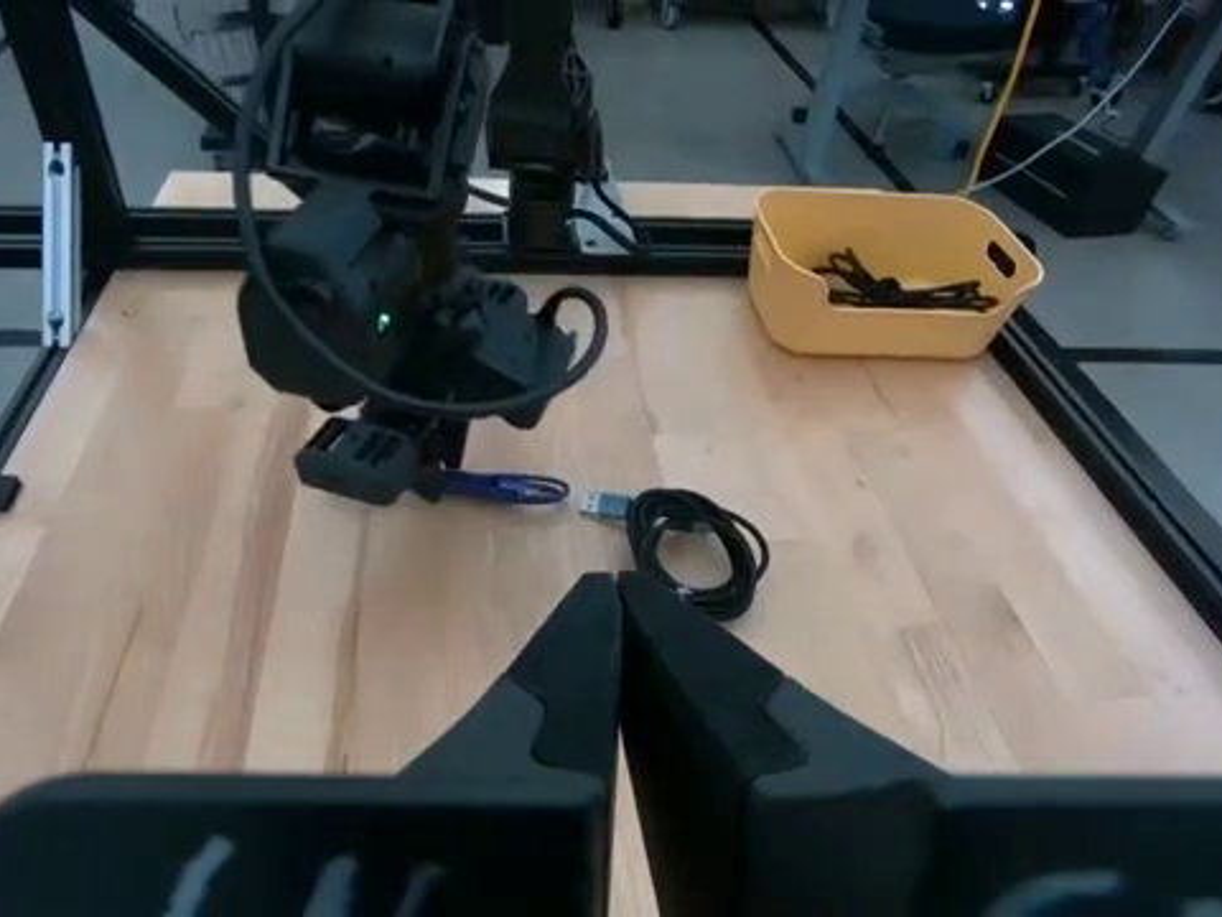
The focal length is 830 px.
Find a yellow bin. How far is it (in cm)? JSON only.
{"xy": [930, 240], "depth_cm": 68.9}
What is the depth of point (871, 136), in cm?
311.5
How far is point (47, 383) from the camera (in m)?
0.57
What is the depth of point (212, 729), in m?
0.39
